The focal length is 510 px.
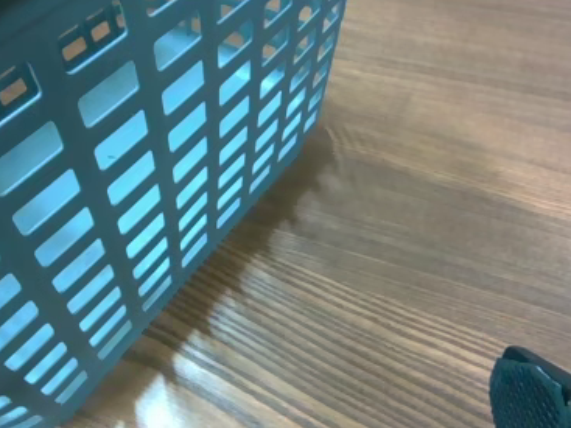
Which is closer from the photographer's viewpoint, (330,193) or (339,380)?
(339,380)

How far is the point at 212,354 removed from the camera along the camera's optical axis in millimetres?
336

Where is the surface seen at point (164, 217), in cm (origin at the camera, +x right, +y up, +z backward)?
(-6.1, -0.1, -24.8)

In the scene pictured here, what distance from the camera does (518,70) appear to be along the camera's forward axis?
0.516 meters

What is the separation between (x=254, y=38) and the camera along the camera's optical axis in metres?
0.233

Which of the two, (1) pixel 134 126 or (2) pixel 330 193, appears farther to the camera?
(2) pixel 330 193

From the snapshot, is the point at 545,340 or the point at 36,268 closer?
the point at 36,268

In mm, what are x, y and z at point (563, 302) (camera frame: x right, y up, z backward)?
(188, -60, -363)

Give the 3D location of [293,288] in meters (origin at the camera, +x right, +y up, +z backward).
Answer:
(0.005, -0.053, -0.366)

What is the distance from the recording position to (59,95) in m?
0.144

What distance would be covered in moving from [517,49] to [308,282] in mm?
355

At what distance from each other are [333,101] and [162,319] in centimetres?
26.2

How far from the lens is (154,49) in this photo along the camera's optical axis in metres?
0.183

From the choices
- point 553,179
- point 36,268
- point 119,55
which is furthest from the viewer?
point 553,179

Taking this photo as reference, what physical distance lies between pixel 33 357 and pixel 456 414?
0.798ft

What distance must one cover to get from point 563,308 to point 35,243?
33.9 cm

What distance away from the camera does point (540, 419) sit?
0.083 m

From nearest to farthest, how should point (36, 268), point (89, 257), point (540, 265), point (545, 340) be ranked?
point (36, 268), point (89, 257), point (545, 340), point (540, 265)

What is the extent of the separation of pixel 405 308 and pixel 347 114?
198 mm

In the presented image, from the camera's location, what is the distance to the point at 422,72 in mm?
515

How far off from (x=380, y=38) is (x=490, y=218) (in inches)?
9.76

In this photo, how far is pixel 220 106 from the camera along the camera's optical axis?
0.238 metres

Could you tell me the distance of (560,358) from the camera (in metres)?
0.339
